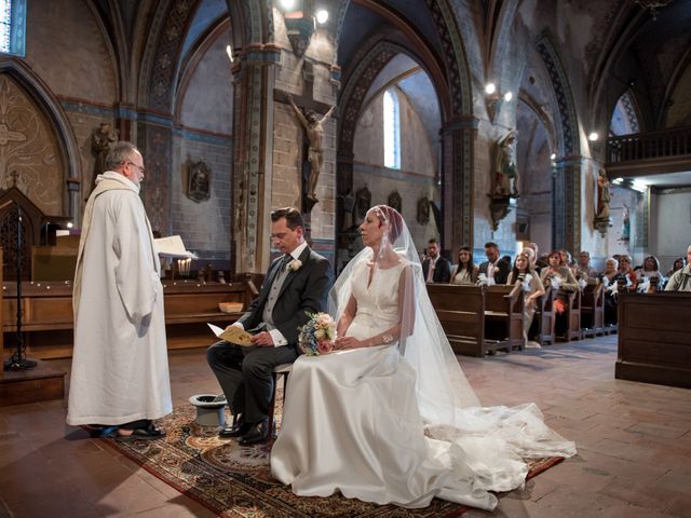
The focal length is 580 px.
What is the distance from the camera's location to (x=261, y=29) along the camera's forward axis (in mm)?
9102

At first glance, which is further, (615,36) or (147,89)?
(615,36)

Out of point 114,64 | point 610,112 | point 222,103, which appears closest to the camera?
point 114,64

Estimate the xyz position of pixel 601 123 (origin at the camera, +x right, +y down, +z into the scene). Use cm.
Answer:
(856, -452, 1942)

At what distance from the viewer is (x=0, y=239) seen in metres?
11.6

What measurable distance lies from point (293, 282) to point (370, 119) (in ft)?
58.2

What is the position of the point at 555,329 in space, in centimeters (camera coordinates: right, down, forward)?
(366, 123, 1014)

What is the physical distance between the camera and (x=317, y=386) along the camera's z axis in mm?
3215

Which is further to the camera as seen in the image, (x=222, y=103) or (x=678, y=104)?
(x=678, y=104)

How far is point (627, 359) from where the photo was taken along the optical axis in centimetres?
655

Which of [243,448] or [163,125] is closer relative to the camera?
[243,448]

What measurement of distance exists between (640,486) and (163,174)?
1287 cm

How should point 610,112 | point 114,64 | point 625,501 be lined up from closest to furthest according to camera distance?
point 625,501, point 114,64, point 610,112

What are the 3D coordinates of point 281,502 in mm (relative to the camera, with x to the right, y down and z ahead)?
(-322, 1222, 2920)

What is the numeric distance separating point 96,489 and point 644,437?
3.67m

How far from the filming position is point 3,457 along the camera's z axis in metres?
3.56

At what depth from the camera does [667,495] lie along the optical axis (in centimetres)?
312

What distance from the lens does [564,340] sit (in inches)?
389

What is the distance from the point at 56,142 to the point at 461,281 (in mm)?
9478

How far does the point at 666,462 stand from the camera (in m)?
3.68

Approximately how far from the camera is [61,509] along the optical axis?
9.23 ft

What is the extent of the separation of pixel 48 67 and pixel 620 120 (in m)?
20.1

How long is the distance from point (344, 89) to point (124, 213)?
15.7 meters
